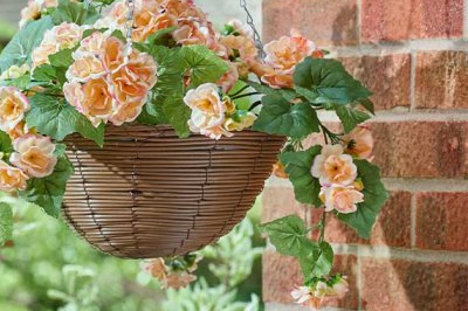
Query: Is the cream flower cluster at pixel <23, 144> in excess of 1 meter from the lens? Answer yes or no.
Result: yes
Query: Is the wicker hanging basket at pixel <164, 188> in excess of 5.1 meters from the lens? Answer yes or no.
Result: no
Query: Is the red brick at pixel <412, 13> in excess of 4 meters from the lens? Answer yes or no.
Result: no
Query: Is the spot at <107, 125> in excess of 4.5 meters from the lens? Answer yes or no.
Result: no
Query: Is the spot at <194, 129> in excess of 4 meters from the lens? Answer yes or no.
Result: no
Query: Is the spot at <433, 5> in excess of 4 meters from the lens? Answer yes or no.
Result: no
